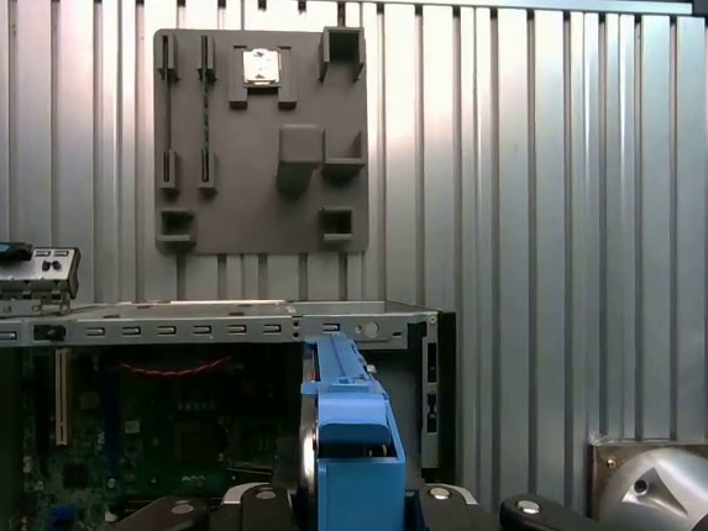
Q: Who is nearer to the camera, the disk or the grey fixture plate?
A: disk
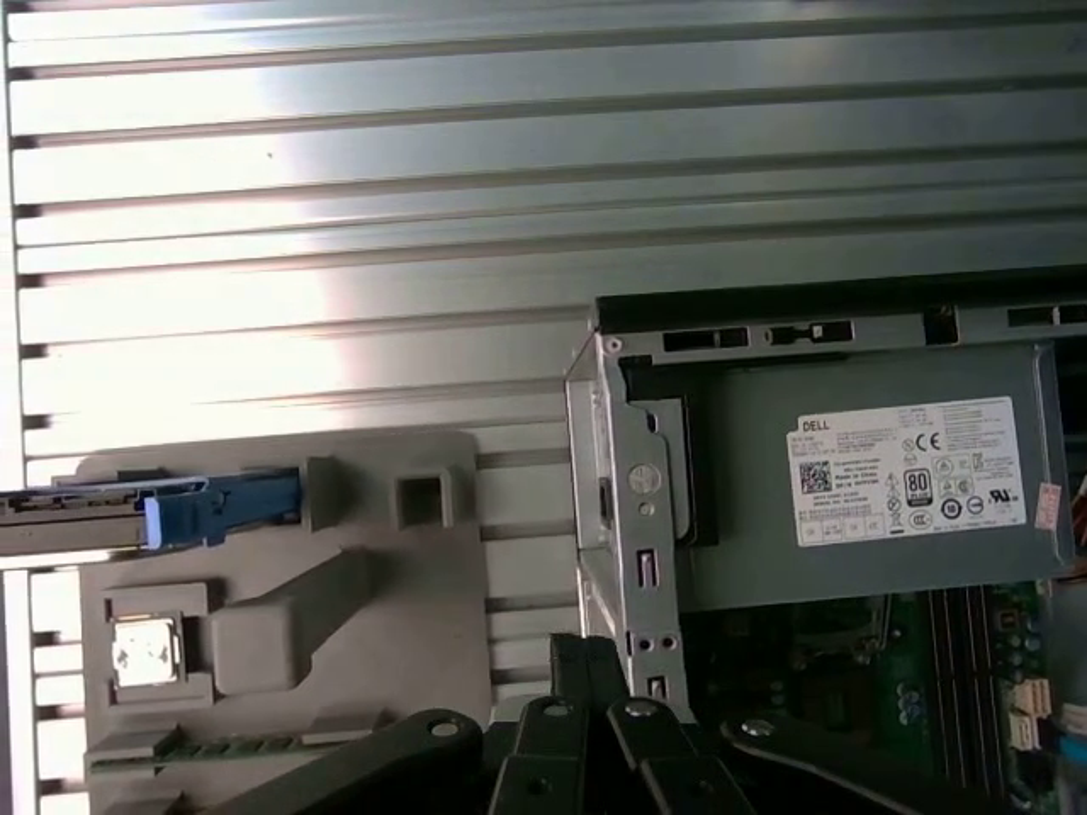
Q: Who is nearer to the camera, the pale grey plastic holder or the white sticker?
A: white sticker
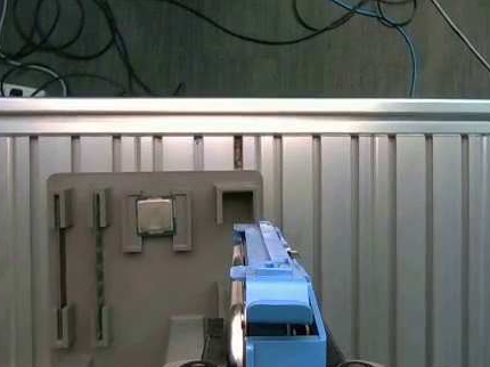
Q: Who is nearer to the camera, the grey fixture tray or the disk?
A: disk
